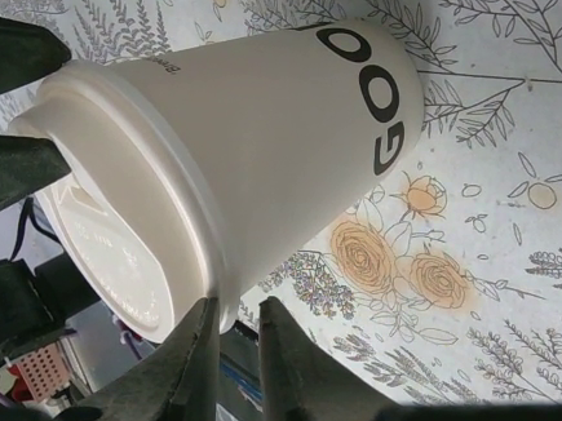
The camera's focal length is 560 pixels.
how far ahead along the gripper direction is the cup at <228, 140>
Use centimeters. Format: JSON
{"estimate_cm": 2.7}
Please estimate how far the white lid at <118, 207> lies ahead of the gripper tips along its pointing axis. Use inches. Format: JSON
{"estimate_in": 0.4}
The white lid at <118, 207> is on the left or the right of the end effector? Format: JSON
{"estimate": "left"}
